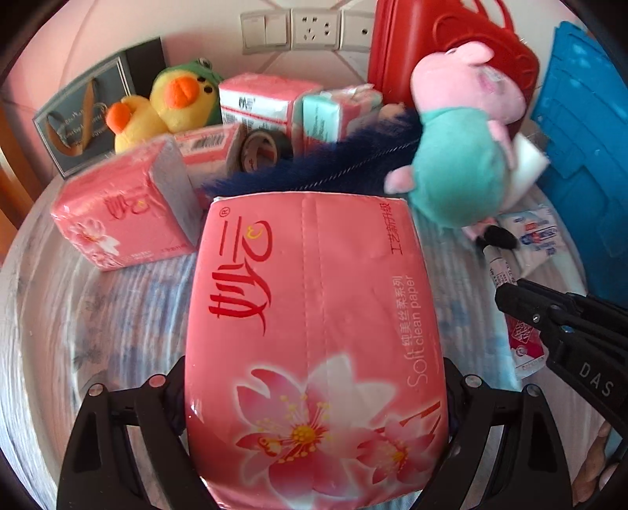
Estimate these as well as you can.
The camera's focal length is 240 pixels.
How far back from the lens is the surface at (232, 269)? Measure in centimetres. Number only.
7.0
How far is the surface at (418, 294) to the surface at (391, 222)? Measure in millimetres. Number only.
28
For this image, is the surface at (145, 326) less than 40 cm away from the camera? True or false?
true
